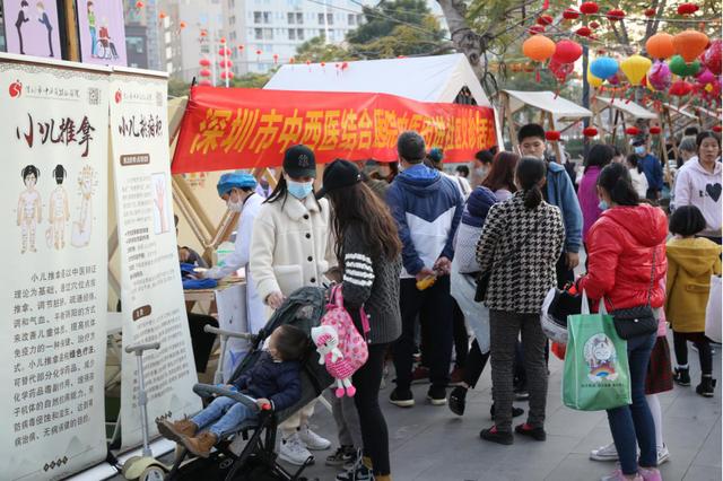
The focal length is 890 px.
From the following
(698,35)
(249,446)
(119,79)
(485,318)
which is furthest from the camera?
(698,35)

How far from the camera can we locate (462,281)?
612cm

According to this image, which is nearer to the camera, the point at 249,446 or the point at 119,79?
the point at 249,446

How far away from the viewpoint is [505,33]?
55.7 feet

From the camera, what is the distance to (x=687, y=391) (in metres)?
6.63

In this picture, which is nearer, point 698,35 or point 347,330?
point 347,330

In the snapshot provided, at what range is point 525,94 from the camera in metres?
13.9

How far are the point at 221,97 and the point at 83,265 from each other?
172 cm

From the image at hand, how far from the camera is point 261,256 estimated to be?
5.21 metres

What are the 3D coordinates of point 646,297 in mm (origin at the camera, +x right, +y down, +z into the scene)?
(1443, 289, 4480)

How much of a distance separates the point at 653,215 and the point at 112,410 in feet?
12.6

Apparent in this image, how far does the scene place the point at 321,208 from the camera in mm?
5500

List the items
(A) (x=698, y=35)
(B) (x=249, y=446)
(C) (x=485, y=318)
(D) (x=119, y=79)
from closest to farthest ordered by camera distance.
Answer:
(B) (x=249, y=446) → (D) (x=119, y=79) → (C) (x=485, y=318) → (A) (x=698, y=35)

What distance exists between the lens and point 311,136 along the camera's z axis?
7.19 metres

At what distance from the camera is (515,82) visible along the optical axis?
5144 centimetres

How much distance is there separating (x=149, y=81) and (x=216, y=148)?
799 millimetres

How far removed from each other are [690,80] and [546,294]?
16.5 meters

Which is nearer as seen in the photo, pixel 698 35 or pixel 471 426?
pixel 471 426

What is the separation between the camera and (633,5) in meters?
21.2

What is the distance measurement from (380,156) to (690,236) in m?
2.84

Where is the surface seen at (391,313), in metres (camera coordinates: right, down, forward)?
(0.16, 0.38, 4.61)

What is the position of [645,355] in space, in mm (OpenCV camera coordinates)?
(1472, 594, 4590)

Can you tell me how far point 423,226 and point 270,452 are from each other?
2414 mm
